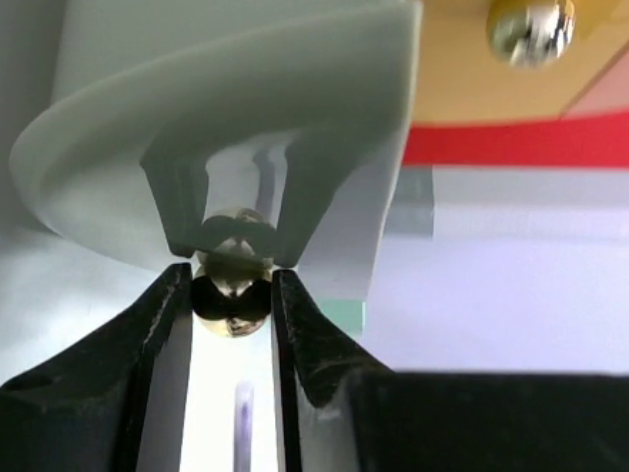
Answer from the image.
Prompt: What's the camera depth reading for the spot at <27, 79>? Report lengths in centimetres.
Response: Estimated at 14.4 cm.

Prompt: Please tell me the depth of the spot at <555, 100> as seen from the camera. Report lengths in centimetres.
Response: Somewhere near 23.5 cm.

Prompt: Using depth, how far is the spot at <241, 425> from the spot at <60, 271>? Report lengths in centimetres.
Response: My estimate is 28.7 cm.

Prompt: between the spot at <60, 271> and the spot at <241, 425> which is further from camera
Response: It would be the spot at <241, 425>.

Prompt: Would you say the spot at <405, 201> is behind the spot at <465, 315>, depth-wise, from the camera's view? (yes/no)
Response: no

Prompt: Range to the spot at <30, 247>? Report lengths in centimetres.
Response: I'd estimate 14.8 cm.

